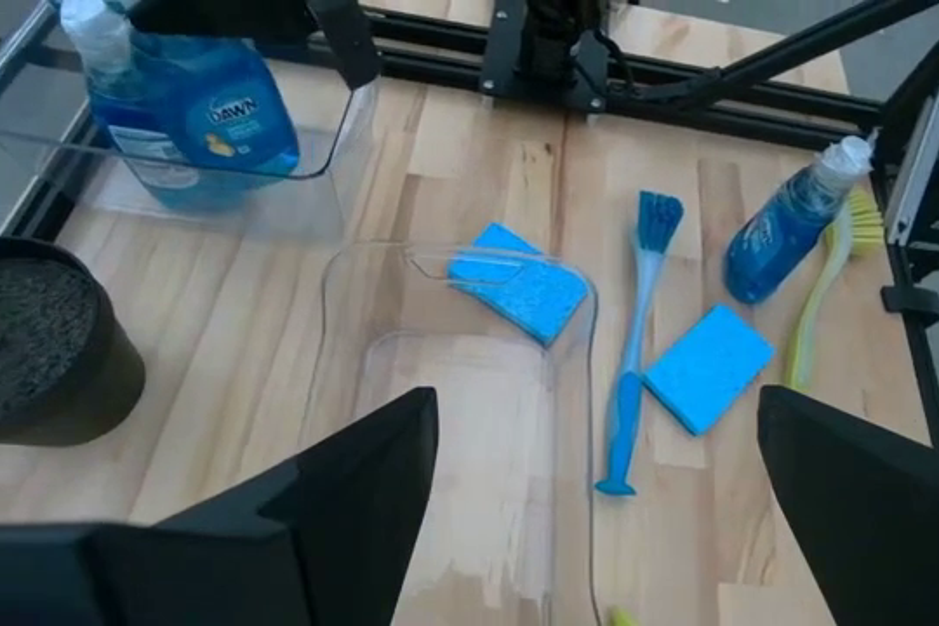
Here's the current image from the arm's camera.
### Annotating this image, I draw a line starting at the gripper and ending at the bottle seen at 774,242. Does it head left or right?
Right.

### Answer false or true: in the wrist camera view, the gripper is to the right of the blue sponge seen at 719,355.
False.

